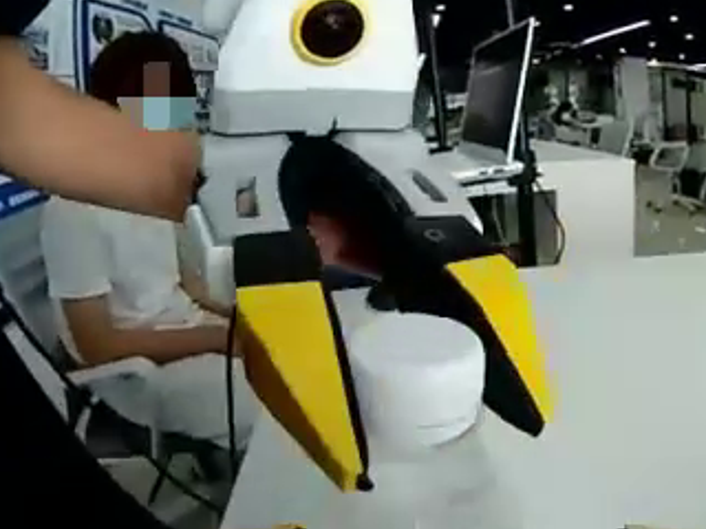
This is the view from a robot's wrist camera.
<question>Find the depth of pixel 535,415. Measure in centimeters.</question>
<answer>~9.7 cm</answer>
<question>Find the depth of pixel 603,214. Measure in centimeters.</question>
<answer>~187.3 cm</answer>
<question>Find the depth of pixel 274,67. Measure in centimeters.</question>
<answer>~14.4 cm</answer>
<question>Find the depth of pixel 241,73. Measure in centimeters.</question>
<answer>~14.3 cm</answer>
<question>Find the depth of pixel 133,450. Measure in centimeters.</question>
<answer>~80.9 cm</answer>
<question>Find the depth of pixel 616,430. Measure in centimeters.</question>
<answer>~29.1 cm</answer>
